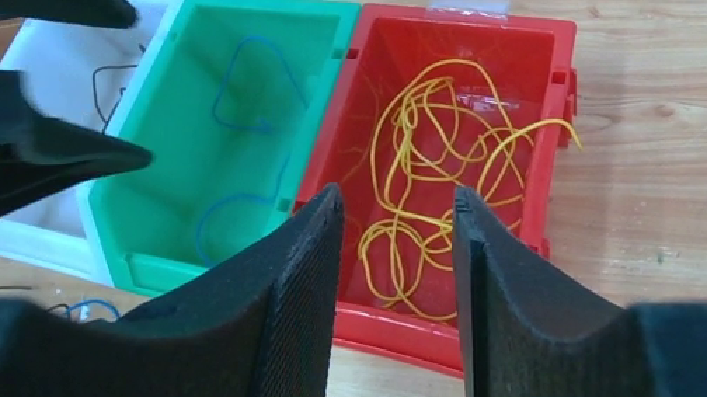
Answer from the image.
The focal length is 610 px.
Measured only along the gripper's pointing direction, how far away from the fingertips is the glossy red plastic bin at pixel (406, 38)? Something like 0.179 metres.
